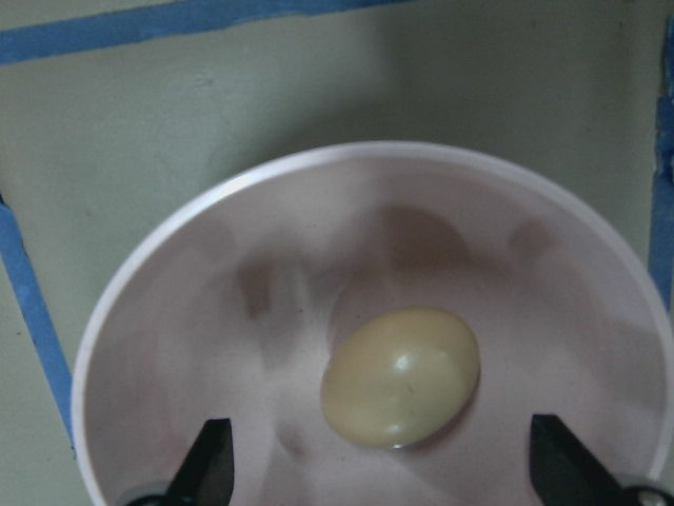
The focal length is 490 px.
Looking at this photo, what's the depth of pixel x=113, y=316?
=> 11.8 cm.
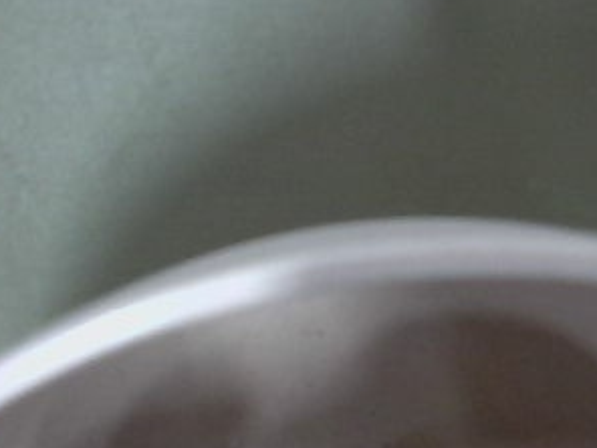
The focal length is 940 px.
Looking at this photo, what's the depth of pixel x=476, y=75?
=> 14.0 cm.
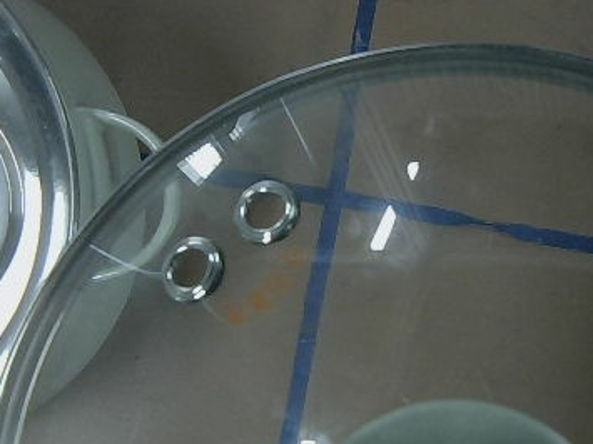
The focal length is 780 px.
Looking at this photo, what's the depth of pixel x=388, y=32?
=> 44.8 cm.
